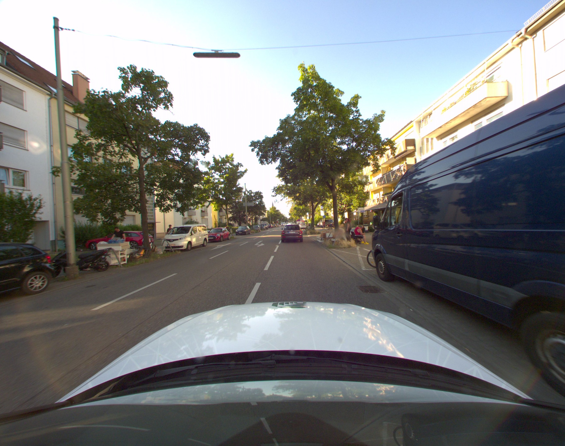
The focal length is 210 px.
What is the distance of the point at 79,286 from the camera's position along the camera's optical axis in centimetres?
652

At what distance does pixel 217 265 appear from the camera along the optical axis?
7.88 m

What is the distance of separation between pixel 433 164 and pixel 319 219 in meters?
55.9

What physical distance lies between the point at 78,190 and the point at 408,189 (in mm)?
25068

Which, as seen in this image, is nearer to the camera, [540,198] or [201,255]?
[540,198]

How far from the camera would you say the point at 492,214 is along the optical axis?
2292 millimetres

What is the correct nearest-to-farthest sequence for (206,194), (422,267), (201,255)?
1. (422,267)
2. (201,255)
3. (206,194)

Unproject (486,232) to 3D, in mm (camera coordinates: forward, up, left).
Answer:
(2329, -120, -2202)

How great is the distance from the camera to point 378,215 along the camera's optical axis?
5.13 meters

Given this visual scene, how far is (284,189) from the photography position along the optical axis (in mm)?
26417

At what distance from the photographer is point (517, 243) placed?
2.00 m

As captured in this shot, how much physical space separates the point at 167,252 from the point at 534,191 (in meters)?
14.7

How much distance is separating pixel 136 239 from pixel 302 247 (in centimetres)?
1376

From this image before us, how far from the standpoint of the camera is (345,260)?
27.5 feet

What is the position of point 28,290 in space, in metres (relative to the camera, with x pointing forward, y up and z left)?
(6.07, -1.96, 7.41)

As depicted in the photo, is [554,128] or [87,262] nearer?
[554,128]

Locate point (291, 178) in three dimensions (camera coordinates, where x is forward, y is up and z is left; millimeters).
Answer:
(13480, 2718, -300)

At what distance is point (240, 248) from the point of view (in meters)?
13.8

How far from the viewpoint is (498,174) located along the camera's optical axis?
2247 mm

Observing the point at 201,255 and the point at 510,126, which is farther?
the point at 201,255

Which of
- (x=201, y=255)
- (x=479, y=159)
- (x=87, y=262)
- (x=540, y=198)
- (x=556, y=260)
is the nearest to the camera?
(x=556, y=260)

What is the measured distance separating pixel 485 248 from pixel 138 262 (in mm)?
12100

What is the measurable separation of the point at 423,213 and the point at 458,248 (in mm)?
909
